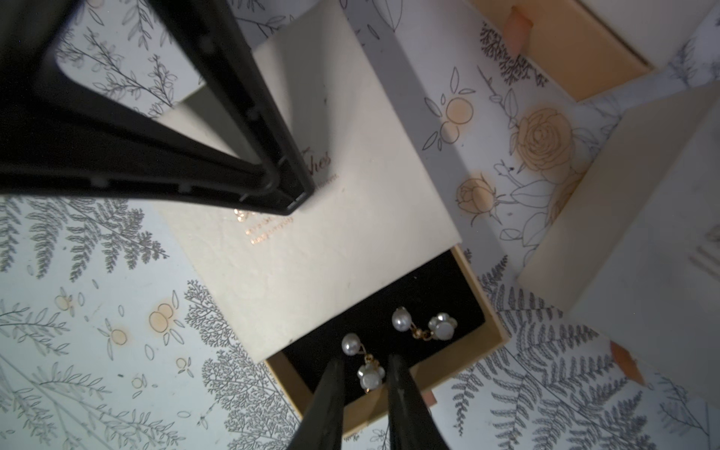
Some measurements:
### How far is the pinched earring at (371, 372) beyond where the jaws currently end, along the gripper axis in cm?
1 cm

